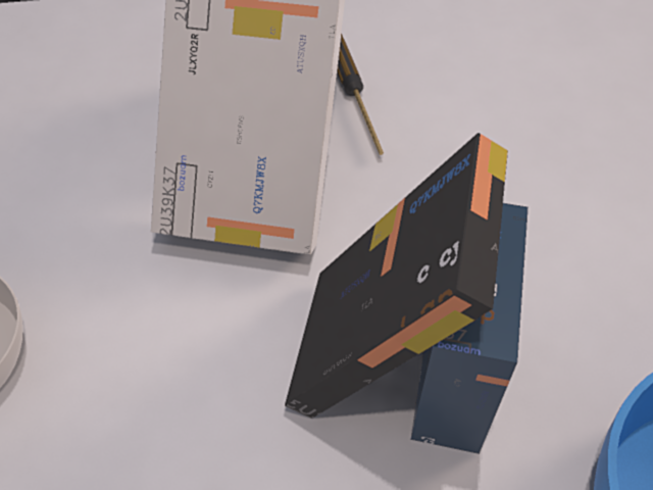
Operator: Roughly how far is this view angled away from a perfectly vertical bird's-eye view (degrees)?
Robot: Approximately 38°
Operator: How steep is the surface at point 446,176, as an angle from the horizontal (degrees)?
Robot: Approximately 61°
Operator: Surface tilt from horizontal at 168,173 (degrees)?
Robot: Approximately 51°
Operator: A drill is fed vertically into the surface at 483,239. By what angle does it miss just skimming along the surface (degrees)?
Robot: Approximately 61°
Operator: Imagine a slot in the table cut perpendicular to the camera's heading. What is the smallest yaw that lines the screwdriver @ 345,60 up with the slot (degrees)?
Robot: Approximately 76°
